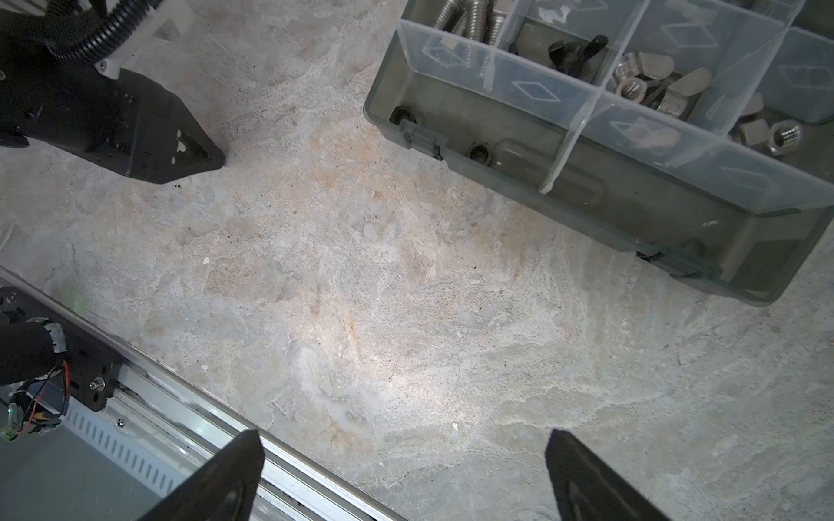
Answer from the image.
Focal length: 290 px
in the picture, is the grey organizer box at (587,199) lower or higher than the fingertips Higher
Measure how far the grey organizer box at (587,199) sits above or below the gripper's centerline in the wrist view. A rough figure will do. Up 4 cm
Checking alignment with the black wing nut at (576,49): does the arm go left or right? Right
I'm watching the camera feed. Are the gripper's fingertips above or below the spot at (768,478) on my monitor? Above
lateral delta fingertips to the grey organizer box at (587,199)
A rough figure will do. Right 15 cm
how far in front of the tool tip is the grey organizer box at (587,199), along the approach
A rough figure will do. Around 18 cm
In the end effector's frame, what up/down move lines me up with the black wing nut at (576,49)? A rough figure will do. Up 14 cm
